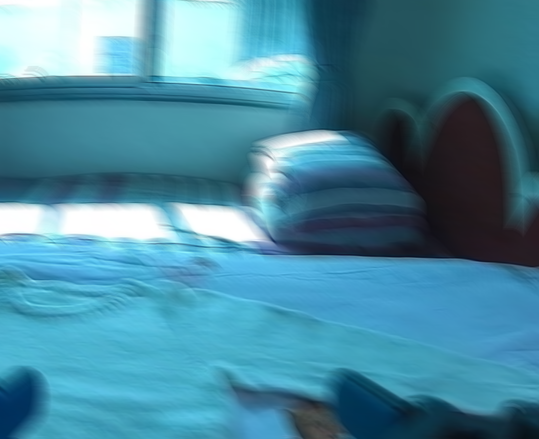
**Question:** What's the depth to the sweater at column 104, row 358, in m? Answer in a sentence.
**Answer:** Along the camera's viewing axis, the sweater at column 104, row 358 is 0.358m out.

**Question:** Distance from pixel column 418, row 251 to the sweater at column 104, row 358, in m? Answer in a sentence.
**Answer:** The straight-line distance between the sweater at column 104, row 358 and pixel column 418, row 251 is 1.293m.

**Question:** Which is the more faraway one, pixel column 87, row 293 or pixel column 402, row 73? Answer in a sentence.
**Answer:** Given pixel column 87, row 293 and pixel column 402, row 73, the farther one from the lens is pixel column 402, row 73.

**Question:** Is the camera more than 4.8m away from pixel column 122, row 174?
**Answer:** no

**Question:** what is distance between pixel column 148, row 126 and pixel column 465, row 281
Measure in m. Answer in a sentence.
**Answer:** Between pixel column 148, row 126 and pixel column 465, row 281, the distance is 1.624m.

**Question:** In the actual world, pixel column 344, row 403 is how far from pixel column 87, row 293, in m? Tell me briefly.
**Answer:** Straight-line distance, pixel column 344, row 403 to pixel column 87, row 293: 0.401m.

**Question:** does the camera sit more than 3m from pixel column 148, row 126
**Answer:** no

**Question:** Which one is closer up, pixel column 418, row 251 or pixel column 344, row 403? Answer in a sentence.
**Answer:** Of pixel column 418, row 251 and pixel column 344, row 403, the camera is closer to pixel column 344, row 403.

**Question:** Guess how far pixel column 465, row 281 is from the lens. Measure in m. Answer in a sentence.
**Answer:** The distance from the camera to pixel column 465, row 281 is 0.617m.

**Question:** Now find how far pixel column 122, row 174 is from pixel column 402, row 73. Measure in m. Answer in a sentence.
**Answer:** Pixel column 402, row 73 and pixel column 122, row 174 sit about 1.370m from each other.

